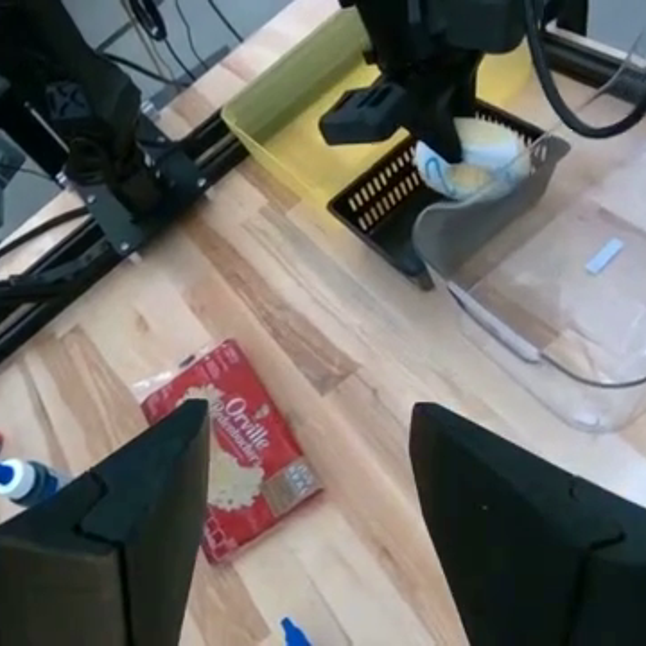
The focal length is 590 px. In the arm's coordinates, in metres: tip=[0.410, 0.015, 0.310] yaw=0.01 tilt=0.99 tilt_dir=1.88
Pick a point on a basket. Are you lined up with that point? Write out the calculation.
Basket: at (392, 198)
Where the gripper would land if lowered straight down: (489, 616)
Error right in the image ≈ -0.013 m
Error up in the image ≈ 0.331 m
Image right, in the arm's axes = (cos(yaw), sin(yaw)) = (cos(0.01), sin(0.01)) = (1.000, 0.010)
Image up, in the arm's axes = (-sin(yaw), cos(yaw)) = (-0.010, 1.000)
Move = error right × image right + error up × image up = -0.013 × (1.000, 0.010) + 0.331 × (-0.010, 1.000) = (-0.016, 0.331) m
Target = tip + move = (0.410, 0.015) + (-0.016, 0.331) = (0.394, 0.346) m
Distance to move = √((-0.016)² + 0.331²) = 0.331 m
Lined up (within 0.02 m)? 0.331 ≥ 0.02, so no
